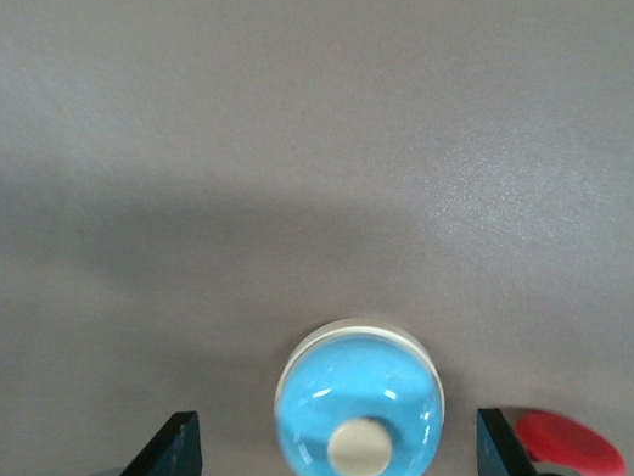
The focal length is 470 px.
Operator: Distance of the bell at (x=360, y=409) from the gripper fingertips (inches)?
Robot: 0.9 in
